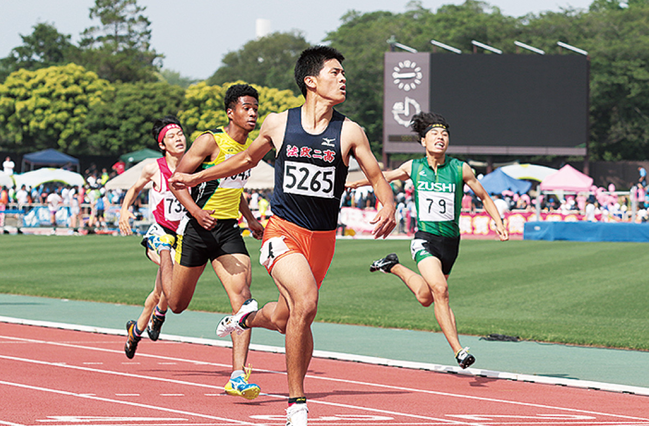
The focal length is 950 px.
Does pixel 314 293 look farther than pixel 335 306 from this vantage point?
No

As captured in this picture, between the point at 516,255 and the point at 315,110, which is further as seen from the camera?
the point at 516,255

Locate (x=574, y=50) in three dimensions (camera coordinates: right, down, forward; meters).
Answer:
(14.40, -9.37, 54.44)

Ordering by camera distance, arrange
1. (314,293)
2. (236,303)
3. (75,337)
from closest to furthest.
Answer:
(314,293) < (236,303) < (75,337)

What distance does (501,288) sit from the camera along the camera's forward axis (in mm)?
18062

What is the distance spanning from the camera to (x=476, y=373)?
8805mm

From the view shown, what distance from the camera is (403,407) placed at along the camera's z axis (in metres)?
6.98

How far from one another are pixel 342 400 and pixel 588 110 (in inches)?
2011

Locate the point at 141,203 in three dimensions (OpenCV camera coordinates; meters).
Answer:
(-9.80, -0.49, 50.66)

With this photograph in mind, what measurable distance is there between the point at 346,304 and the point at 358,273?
5.73 metres

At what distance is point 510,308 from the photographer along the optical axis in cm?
1511

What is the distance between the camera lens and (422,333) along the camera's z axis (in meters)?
12.2

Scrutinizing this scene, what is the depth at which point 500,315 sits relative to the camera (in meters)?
14.3

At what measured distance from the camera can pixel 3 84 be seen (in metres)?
77.5

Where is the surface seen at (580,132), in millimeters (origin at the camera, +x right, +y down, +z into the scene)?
(14976, -4713, 55312)

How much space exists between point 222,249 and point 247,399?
1385 mm

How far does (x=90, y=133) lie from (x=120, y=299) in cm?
6206

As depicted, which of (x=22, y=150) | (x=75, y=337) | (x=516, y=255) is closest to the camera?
(x=75, y=337)

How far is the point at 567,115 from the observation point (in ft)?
181

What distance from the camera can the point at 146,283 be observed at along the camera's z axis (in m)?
18.9

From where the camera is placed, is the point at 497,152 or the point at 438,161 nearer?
the point at 438,161

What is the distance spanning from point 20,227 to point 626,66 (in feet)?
164

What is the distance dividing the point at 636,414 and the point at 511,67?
1963 inches
